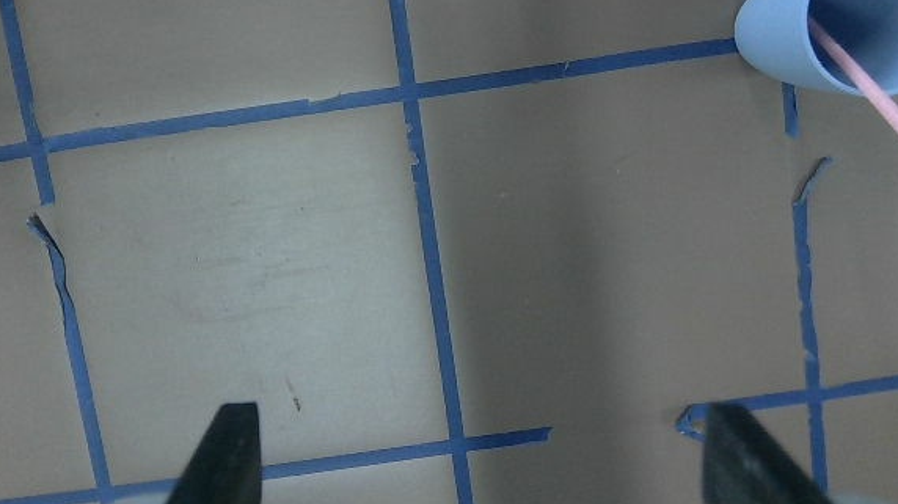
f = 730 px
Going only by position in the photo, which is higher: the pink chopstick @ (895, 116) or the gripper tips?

the pink chopstick @ (895, 116)

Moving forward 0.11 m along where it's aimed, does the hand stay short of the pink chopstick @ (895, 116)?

yep

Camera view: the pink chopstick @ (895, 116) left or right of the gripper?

right

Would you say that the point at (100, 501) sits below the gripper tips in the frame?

yep

